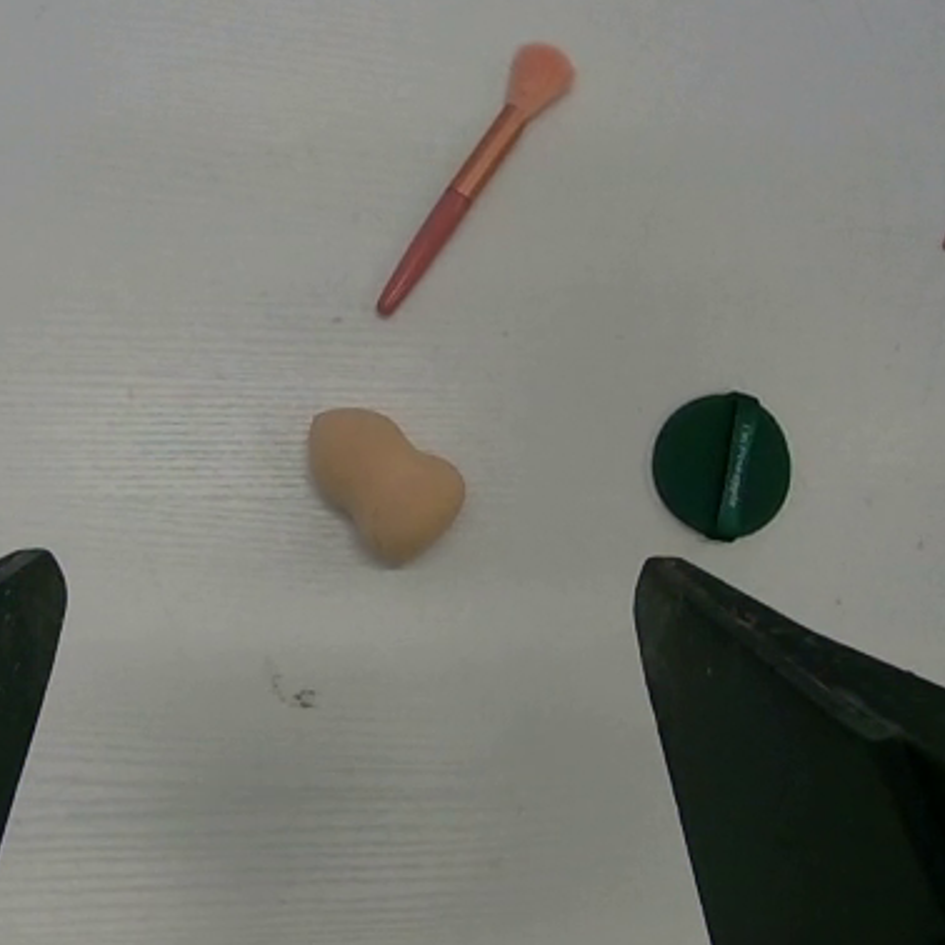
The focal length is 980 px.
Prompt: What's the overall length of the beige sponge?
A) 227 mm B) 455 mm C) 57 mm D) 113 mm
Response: C

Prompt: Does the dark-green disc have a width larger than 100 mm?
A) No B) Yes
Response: A

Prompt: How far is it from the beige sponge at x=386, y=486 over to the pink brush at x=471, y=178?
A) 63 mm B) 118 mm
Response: B

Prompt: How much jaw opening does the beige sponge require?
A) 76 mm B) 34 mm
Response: B

